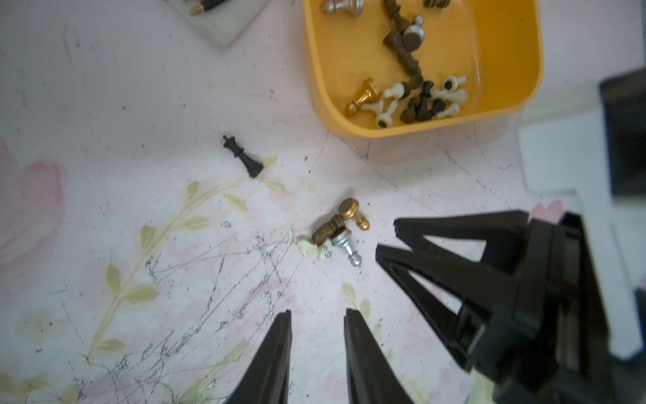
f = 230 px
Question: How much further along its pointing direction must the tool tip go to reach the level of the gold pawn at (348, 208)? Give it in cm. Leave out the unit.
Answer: 14.5

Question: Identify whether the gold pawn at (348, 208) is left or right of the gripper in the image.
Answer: right

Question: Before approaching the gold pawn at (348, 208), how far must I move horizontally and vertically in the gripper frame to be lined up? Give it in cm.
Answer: 3.1 to the right, then 2.9 down

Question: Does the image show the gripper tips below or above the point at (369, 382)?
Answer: above

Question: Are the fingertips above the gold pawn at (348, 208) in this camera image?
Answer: no

